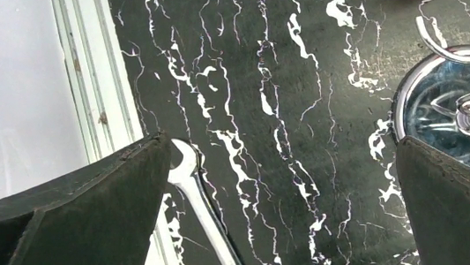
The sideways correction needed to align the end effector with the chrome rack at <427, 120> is 5.8 inches to the right.
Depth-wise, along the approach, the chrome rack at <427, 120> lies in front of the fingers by 6.0 inches.
